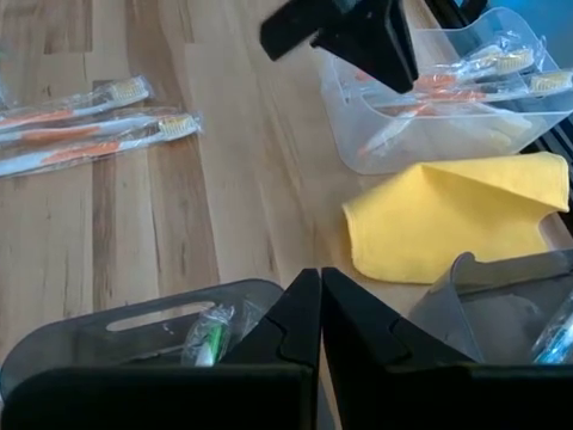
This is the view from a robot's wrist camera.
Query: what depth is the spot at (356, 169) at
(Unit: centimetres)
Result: 35.0 cm
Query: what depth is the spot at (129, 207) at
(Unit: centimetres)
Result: 30.3 cm
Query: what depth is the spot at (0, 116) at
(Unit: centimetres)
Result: 32.0 cm
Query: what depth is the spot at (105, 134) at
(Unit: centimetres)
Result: 33.2 cm
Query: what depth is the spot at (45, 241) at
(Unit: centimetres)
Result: 27.9 cm
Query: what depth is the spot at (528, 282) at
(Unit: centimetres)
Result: 31.7 cm
